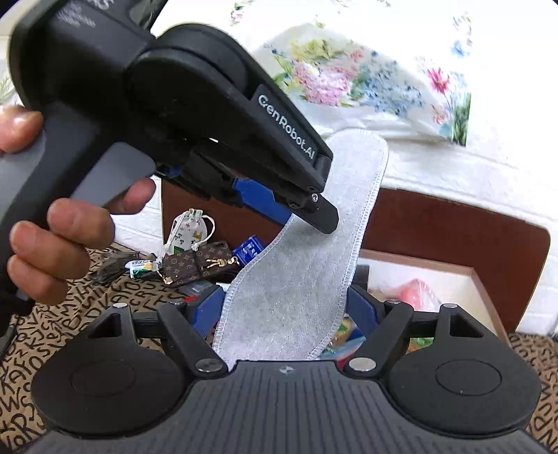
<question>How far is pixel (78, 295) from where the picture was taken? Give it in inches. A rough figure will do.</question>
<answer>about 15 inches</answer>
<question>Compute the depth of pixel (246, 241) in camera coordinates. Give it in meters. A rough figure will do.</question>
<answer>about 0.50 meters</answer>
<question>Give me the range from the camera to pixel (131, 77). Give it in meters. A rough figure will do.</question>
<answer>about 0.06 meters</answer>
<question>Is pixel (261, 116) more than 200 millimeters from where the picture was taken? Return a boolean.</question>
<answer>false</answer>
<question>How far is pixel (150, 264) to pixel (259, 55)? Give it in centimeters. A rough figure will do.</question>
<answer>about 47 centimeters</answer>
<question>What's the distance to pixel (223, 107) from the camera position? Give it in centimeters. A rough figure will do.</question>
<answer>about 7 centimeters</answer>
